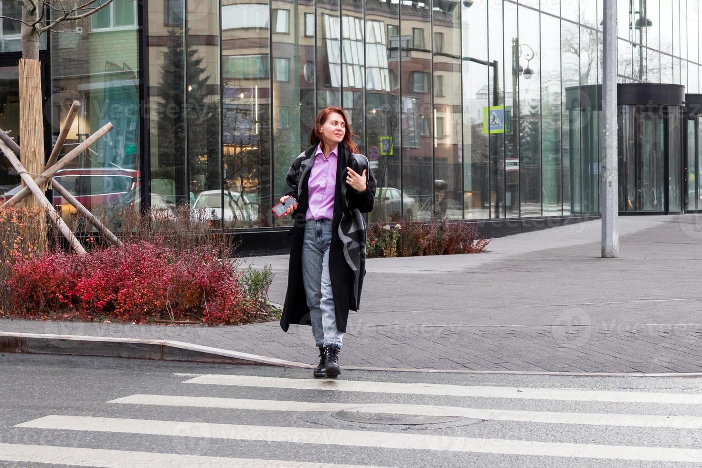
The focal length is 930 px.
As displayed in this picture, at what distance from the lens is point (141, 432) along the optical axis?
5289 millimetres

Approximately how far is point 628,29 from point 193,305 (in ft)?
98.4

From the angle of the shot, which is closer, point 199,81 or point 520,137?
point 199,81

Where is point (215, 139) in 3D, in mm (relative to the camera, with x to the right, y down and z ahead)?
(-2795, -1940, 19141)

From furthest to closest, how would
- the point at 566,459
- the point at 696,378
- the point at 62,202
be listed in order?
the point at 62,202 → the point at 696,378 → the point at 566,459

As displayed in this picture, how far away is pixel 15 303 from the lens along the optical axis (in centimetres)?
1011

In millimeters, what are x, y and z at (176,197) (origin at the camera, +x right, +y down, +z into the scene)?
(-3470, -719, 18547)

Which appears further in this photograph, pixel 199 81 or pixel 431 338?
pixel 199 81

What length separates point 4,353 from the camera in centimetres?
850

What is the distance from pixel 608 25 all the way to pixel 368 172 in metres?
11.9

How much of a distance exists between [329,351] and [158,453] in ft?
7.55

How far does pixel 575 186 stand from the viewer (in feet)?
104

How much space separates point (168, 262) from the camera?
10.6 m

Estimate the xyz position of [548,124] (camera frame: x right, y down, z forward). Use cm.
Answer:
(633, -350, 2973)

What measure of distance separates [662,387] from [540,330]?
225 centimetres

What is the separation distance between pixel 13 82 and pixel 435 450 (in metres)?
17.0

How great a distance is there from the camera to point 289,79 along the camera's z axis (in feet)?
67.7

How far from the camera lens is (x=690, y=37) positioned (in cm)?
4053

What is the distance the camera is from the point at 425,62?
972 inches

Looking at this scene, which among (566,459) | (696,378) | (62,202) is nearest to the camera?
(566,459)

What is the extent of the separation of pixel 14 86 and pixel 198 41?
409 cm

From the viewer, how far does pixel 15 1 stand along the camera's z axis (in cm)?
1917

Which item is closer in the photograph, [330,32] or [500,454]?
[500,454]
